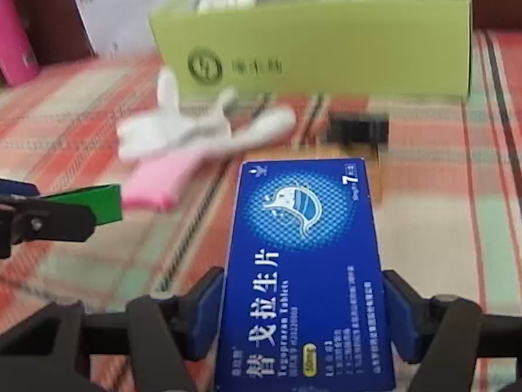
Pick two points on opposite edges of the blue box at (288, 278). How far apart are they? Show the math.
True size ≈ 4.6 cm
Endpoints: (225, 280), (383, 276)
Size in the image = sqrt((383 - 225)^2 + (280 - 276)^2) = 158 px
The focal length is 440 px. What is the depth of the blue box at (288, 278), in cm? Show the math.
Depth = focal length * true size / size in the image = 440 * 4.6 / 158 = 12.8 cm
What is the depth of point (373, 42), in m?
0.326
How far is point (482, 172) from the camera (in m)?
0.275
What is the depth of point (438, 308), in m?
0.092
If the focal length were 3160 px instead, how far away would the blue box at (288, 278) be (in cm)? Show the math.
Depth = focal length * true size / size in the image = 3160 * 4.6 / 158 = 92.0 cm
